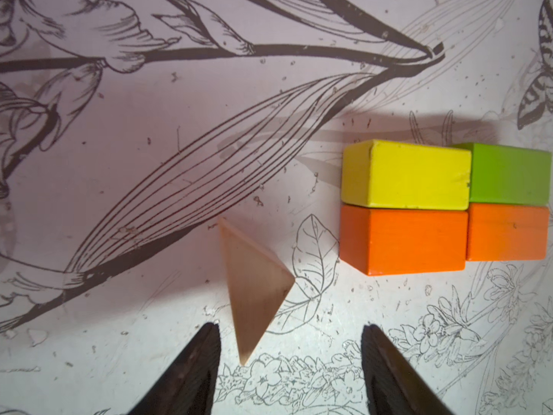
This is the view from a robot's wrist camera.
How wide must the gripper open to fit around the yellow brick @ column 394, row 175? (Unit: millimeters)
around 29 mm
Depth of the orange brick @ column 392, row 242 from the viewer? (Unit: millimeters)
around 123 mm
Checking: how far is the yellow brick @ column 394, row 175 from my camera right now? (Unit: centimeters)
around 12.2 cm
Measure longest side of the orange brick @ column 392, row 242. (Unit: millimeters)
around 66 mm
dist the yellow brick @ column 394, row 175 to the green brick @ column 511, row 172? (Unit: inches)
around 3.0 in
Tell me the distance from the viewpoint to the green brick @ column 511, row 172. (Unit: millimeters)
around 142 mm
